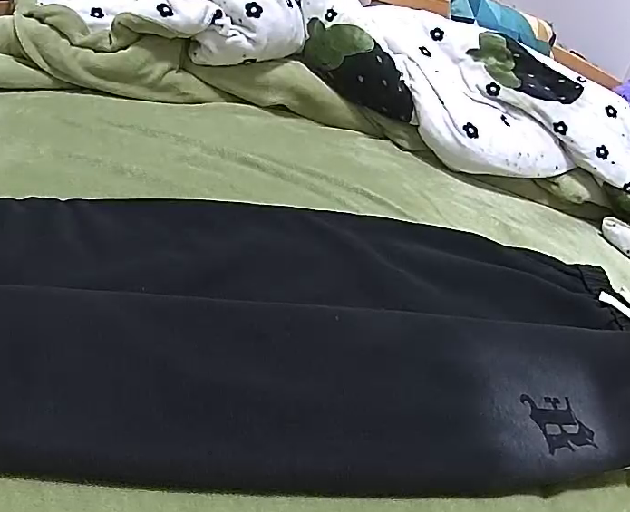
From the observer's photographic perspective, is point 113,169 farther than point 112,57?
No

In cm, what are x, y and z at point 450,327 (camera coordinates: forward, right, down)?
(41.8, 10.5, 5.0)

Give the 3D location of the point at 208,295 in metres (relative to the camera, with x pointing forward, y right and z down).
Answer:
(0.415, -0.080, 0.030)

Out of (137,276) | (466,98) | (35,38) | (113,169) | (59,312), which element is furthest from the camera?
(466,98)

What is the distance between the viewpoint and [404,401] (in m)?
0.343

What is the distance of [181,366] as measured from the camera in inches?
12.19

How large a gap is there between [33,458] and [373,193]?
51.8 cm

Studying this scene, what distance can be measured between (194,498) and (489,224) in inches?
22.80

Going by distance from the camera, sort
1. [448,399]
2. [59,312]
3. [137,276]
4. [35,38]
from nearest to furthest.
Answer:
[59,312] → [448,399] → [137,276] → [35,38]

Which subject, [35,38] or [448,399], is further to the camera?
[35,38]

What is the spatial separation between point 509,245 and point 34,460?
0.610m

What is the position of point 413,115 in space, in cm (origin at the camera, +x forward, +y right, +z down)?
(85.4, 16.1, -22.3)

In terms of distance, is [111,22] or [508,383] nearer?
[508,383]

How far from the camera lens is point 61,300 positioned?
32.9 centimetres

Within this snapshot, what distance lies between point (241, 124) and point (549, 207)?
529 millimetres

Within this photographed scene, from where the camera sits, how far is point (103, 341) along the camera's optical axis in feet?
1.021

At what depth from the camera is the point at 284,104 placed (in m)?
0.845

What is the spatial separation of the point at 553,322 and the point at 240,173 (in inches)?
14.67

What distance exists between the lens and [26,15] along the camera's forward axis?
747 mm

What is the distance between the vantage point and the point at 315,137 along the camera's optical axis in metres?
0.807

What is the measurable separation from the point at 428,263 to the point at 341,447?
28.3 centimetres

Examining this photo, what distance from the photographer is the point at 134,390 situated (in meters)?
0.290

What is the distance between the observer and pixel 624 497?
14.75 inches
